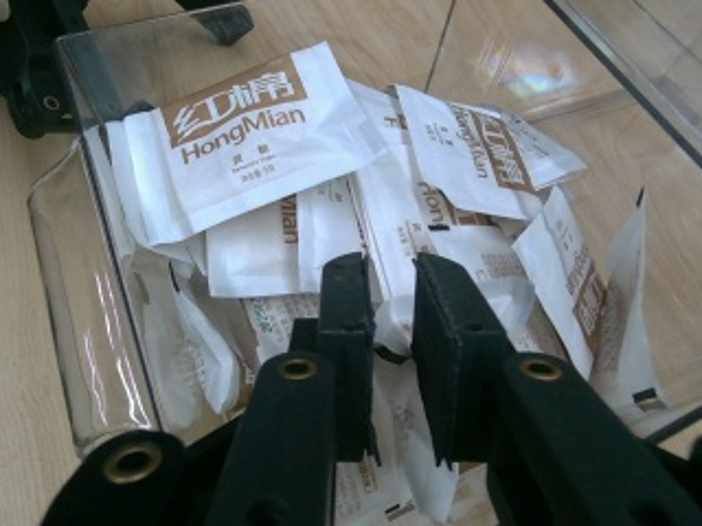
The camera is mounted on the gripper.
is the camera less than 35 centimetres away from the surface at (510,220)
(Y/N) Y
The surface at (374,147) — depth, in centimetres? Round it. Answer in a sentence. The camera sees the surface at (374,147) at a depth of 13 centimetres.
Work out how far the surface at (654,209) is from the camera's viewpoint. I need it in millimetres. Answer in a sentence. The range from the camera to the surface at (654,209) is 248 millimetres.
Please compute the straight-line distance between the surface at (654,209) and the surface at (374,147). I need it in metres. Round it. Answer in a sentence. The straight-line distance between the surface at (654,209) and the surface at (374,147) is 0.19 metres.
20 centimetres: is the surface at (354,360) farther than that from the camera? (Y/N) N
